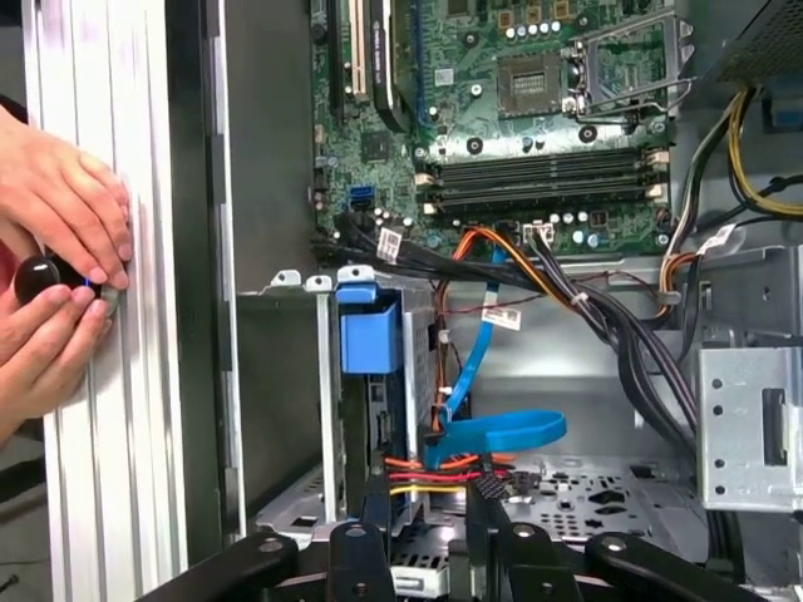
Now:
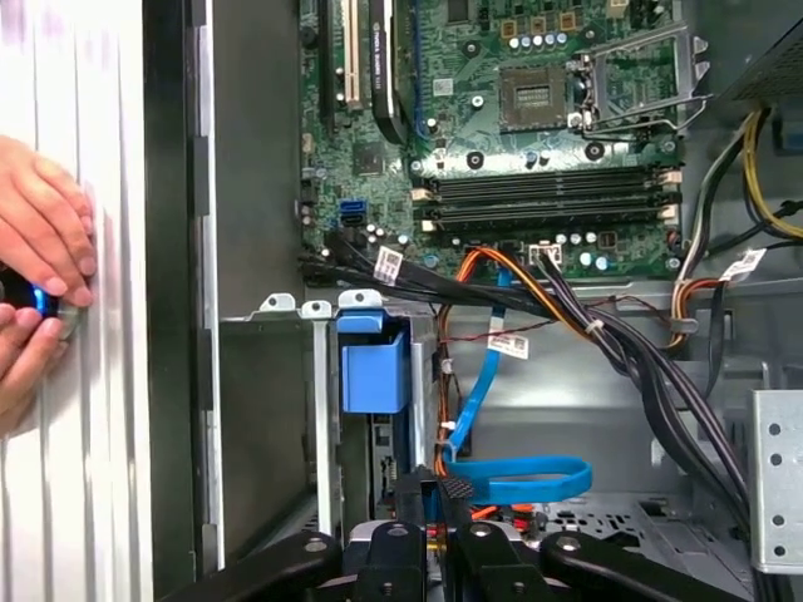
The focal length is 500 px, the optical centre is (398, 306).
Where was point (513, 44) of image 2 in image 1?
[510, 34]
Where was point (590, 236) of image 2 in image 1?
[582, 215]
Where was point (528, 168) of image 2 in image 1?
[525, 152]
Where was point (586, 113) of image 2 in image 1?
[579, 98]
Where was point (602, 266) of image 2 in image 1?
[594, 243]
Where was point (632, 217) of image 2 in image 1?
[622, 196]
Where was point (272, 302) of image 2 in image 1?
[282, 278]
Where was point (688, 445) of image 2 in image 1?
[655, 405]
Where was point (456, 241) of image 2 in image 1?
[456, 222]
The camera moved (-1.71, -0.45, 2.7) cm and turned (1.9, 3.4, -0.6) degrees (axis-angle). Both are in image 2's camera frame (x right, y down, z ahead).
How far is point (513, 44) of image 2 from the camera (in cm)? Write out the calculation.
Match in image 1: (510, 34)
Lens distortion: small
With the camera's turn undone = (510, 34) rotated by (-1.9, -3.4, 0.6) degrees = (480, 59)
Disparity in x = 480 - 513 = -33 px
Pixels from centre = 480 - 398 = 82 px
Depth = (focal length × move right - pixels from centre × move ahead) / disparity = (500 × (-1.71) - 82 × 2.7) / (-33) = (-855 - 221.4) / (-33) = -1076.4 / (-33) = 32.6 cm
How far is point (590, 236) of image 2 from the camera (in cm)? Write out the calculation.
Match in image 1: (582, 215)
Lens distortion: small
With the camera's turn undone = (582, 215) rotated by (-1.9, -3.4, 0.6) degrees = (549, 235)
Disparity in x = 549 - 590 = -41 px
Pixels from centre = 549 - 398 = 151 px
Depth = (focal length × move right - pixels from centre × move ahead) / disparity = (500 × (-1.71) - 151 × 2.7) / (-41) = (-855 - 407.7) / (-41) = -1262.7 / (-41) = 30.8 cm
